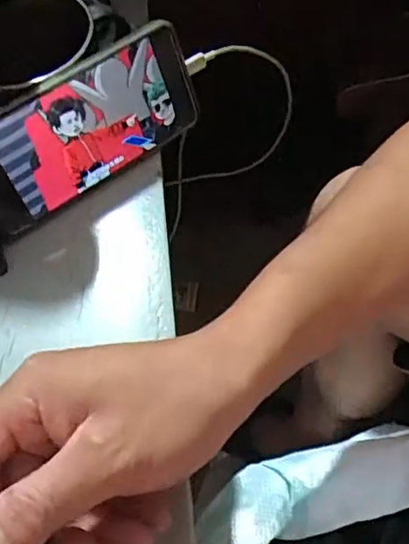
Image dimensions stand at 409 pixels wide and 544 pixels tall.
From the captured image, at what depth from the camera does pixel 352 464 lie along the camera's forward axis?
389mm

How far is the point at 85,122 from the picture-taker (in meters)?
0.372

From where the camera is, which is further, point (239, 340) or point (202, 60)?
point (202, 60)

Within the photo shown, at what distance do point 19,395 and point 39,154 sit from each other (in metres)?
0.185

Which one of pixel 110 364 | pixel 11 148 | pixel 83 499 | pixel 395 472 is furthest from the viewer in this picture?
pixel 395 472

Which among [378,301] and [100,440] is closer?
[100,440]

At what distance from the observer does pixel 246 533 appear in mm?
363

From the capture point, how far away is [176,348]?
0.826 feet

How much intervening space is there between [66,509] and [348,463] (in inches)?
9.02

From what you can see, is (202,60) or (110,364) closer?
(110,364)

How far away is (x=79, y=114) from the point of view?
36.8cm

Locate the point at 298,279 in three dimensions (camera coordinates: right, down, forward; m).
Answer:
(0.043, 0.004, 0.269)

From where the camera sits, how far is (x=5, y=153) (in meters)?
0.352

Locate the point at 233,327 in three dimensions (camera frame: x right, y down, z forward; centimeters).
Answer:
(1.3, 2.4, 26.1)

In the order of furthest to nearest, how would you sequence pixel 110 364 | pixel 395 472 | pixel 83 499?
pixel 395 472
pixel 110 364
pixel 83 499

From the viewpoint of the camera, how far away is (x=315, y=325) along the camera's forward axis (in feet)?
0.922

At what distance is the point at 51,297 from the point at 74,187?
7.8 cm

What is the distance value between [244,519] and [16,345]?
0.179 m

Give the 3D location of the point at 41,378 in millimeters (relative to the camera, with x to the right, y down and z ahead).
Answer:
(-66, 43, 234)

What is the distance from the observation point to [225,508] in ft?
1.271

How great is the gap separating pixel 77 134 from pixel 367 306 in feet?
0.679

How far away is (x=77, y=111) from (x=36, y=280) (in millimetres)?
109

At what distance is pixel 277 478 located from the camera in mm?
391
